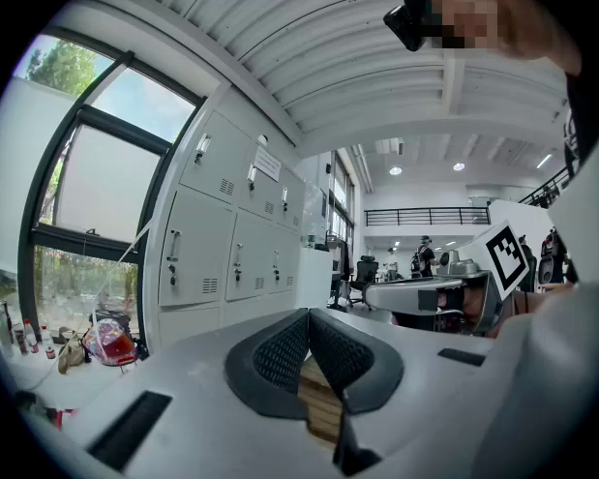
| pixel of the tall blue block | no tall blue block in view |
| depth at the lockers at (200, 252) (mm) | 531 |
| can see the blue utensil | 0 |
